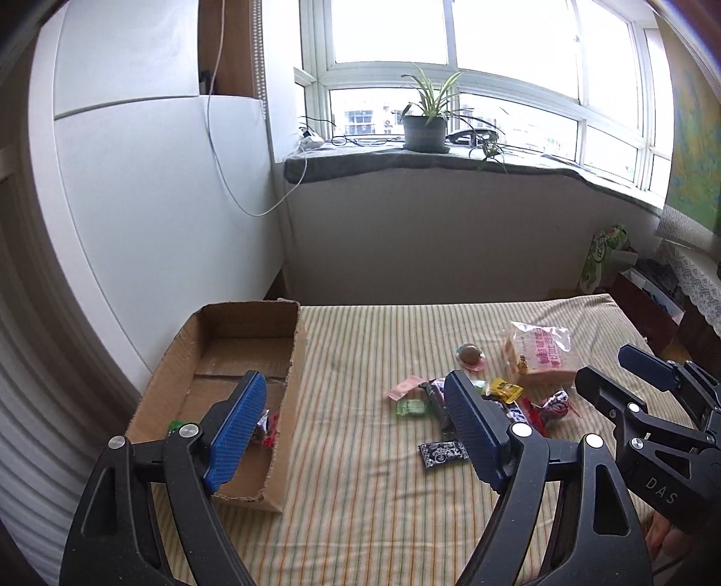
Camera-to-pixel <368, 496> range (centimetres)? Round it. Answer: 21
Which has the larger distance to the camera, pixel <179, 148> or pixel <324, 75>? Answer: pixel <324, 75>
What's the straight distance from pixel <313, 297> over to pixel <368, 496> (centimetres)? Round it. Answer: 78
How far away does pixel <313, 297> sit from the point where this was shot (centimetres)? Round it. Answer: 95
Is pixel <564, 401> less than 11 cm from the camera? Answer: no
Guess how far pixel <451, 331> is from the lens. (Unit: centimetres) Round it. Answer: 39
